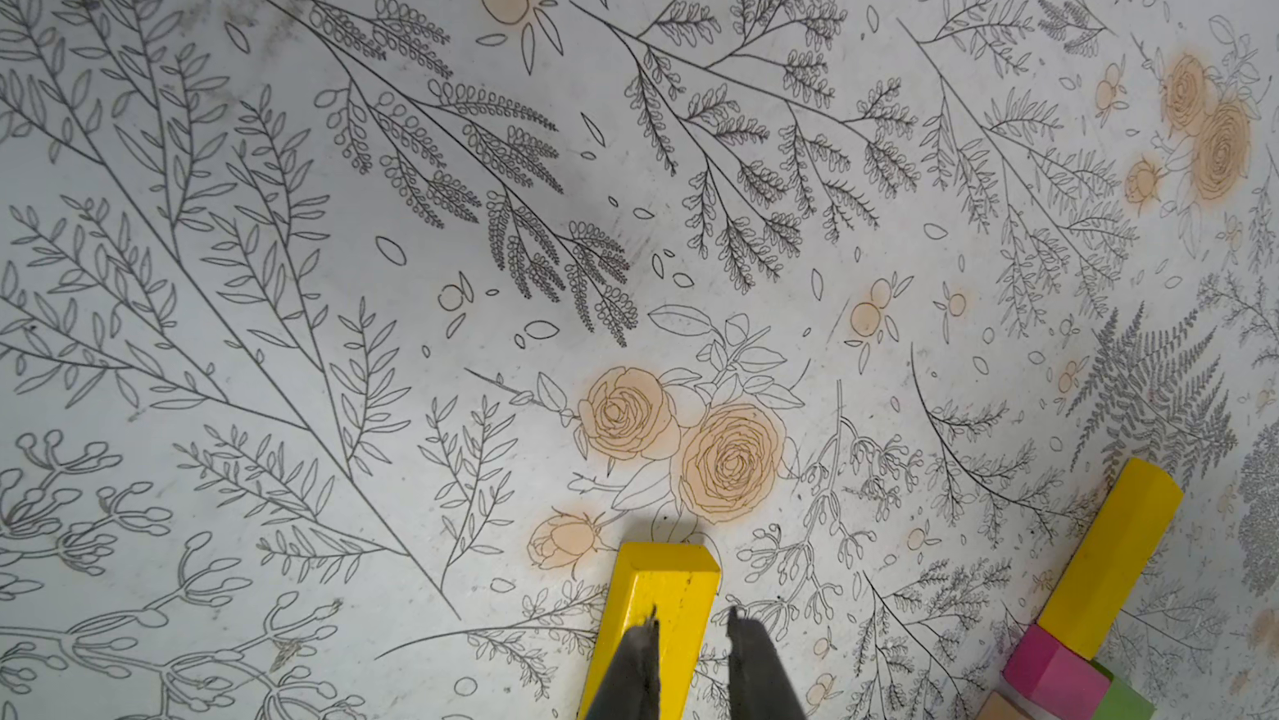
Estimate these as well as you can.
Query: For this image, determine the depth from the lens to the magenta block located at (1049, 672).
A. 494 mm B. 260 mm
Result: B. 260 mm
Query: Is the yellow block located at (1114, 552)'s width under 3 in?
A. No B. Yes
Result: B. Yes
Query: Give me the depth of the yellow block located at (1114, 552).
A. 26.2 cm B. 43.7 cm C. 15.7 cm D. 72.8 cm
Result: A. 26.2 cm
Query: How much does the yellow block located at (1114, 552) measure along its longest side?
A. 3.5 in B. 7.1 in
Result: A. 3.5 in
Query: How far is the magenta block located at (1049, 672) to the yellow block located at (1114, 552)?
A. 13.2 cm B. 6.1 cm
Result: B. 6.1 cm
